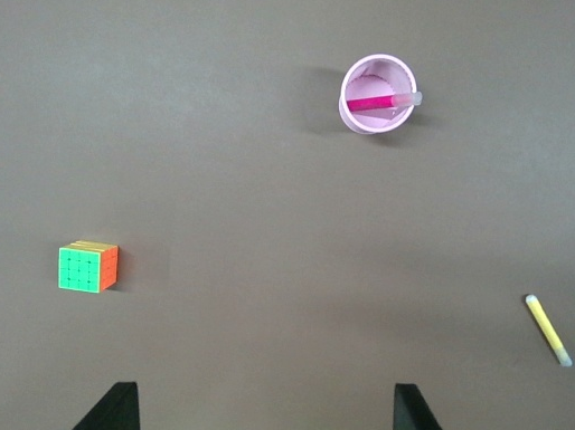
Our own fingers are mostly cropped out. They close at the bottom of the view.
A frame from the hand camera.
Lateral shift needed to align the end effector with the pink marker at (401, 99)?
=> 0.137 m right
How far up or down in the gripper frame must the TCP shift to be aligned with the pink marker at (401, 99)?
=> 0.207 m up
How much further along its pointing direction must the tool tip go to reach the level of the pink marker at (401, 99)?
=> 0.372 m
